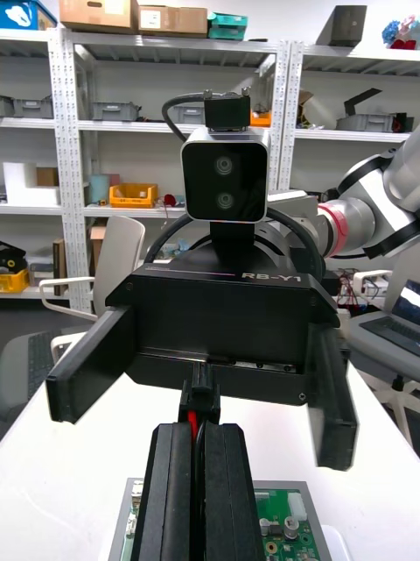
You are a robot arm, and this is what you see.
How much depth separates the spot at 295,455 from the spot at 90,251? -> 2.11 m
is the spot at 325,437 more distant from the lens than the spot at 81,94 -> No
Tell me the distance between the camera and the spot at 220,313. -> 0.17 m
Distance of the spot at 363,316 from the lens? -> 1.79 m
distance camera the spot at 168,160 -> 3.02 m
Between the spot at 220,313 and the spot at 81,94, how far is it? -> 2.92 m
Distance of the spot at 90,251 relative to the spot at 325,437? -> 2.78 m
